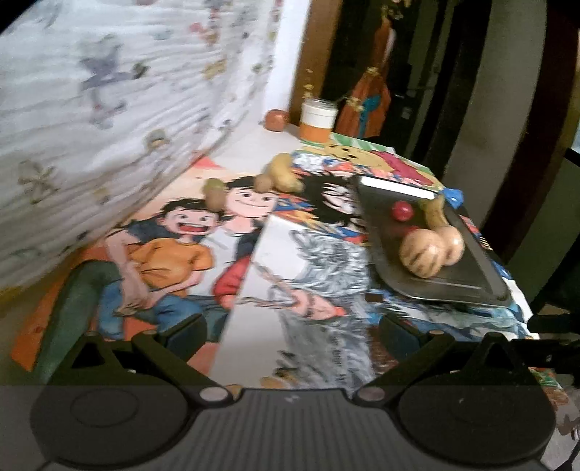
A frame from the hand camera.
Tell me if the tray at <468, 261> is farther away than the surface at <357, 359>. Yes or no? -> Yes.
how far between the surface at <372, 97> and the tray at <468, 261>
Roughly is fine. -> About 108 centimeters.
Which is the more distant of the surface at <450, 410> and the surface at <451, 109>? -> The surface at <451, 109>.
